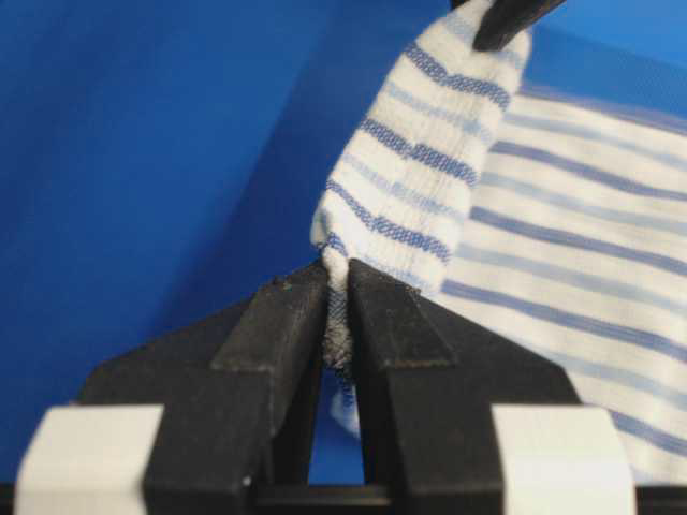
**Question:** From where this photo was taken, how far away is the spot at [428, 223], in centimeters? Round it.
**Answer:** 19

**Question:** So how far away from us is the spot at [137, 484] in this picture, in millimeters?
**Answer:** 65

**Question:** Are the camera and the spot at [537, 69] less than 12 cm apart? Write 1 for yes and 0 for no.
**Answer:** 0

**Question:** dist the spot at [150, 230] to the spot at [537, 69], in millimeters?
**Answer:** 147

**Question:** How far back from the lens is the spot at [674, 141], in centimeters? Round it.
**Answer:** 22

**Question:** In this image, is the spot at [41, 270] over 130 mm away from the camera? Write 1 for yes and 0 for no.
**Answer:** 1

